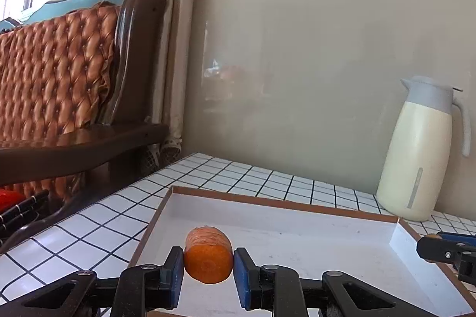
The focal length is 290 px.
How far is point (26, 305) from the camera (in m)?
0.069
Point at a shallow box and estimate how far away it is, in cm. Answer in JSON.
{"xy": [403, 227], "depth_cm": 33.9}
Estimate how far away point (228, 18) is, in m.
0.615
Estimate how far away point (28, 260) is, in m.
0.253
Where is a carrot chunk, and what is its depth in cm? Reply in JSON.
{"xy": [208, 258], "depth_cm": 12.9}
